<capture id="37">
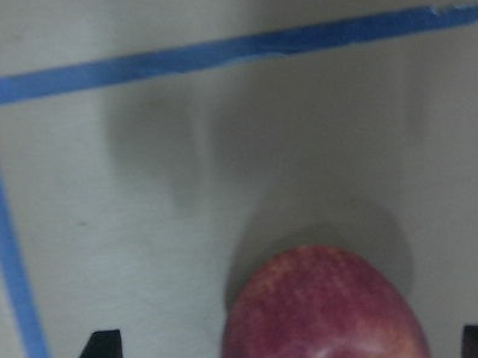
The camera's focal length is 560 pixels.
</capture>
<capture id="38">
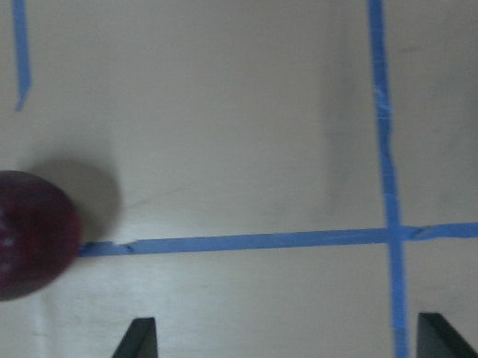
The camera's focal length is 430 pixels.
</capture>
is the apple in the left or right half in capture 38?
left
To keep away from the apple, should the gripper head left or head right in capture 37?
left
